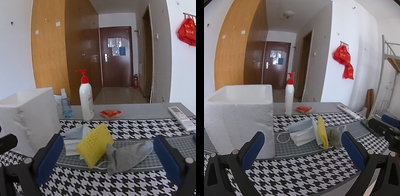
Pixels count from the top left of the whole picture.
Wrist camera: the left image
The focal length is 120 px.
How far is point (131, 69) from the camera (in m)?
3.752
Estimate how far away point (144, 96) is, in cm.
295.1
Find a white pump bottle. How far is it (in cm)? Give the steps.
Location: (86, 101)
Endpoints: (82, 69), (89, 120)
Size in pixels = √((89 − 82)² + (120 − 69)²) = 51 px
Real size ≈ 19.9 cm
Distance = focal length × real size ÷ size in pixels = 120 × 19.9 ÷ 51 = 46.8 cm
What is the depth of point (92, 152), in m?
0.251
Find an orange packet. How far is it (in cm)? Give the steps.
Location: (111, 113)
Endpoints: (99, 114), (120, 114)
Size in pixels = 120 − 99 = 21 px
Real size ≈ 8.7 cm
Distance = focal length × real size ÷ size in pixels = 120 × 8.7 ÷ 21 = 49.7 cm
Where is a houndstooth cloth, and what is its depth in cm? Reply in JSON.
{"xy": [108, 190], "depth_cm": 19.2}
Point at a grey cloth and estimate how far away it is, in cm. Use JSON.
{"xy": [128, 156], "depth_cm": 27.5}
